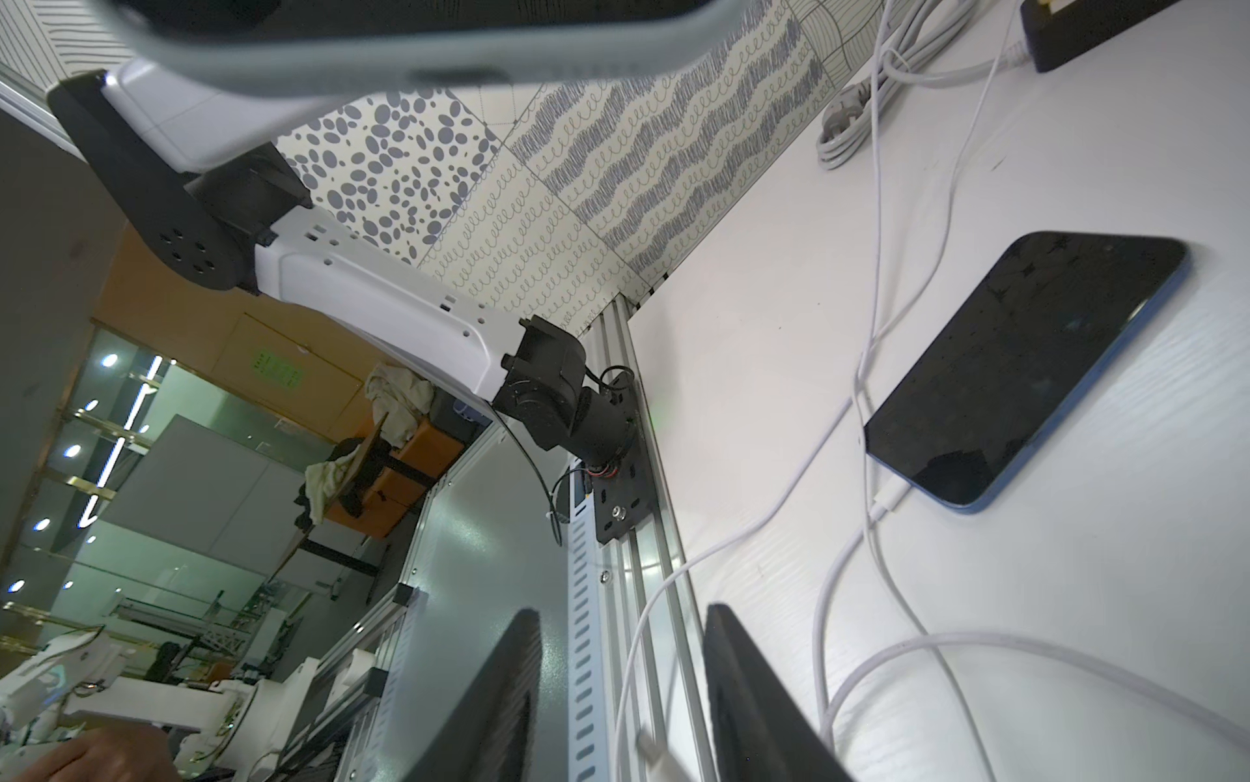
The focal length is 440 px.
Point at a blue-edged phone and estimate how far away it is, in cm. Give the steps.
Position in the image: (1069, 291)
Edge pixels: (968, 298), (1080, 395)
Apparent span = √((1080 − 968)² + (395 − 298)²) = 148 px
True span ≈ 7.5 cm
Depth = focal length × true span / apparent span = 440 × 7.5 / 148 = 22.3 cm
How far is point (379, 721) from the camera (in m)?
0.55
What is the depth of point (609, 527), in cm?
40.4
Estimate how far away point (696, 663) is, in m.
0.28
